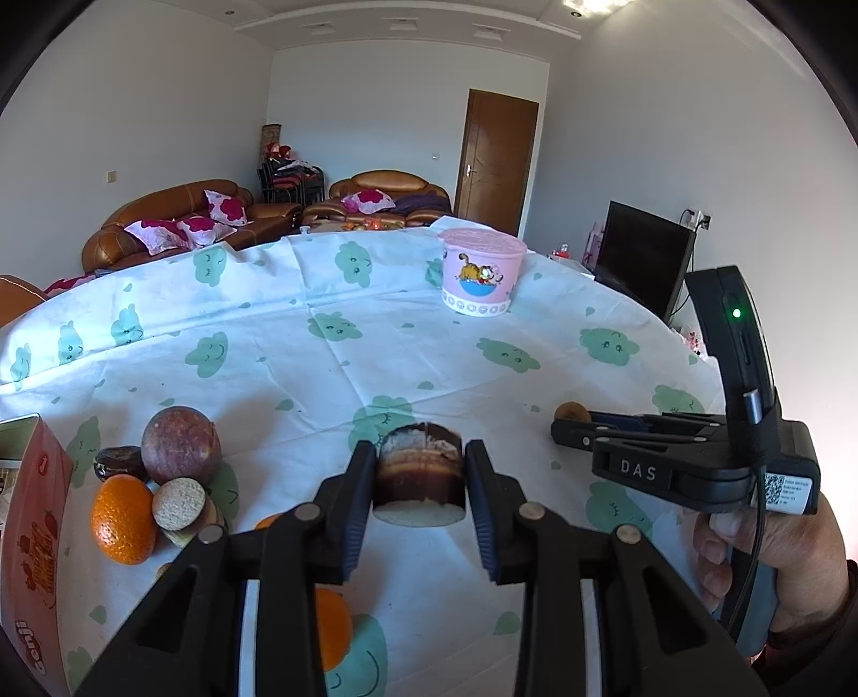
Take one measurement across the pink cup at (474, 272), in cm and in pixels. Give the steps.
True size ≈ 8.4 cm
Edges: (443, 272), (518, 272)
Apparent size = 518 − 443 = 75 px
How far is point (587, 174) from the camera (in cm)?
222.8
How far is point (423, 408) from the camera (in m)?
0.232
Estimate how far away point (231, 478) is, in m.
0.162
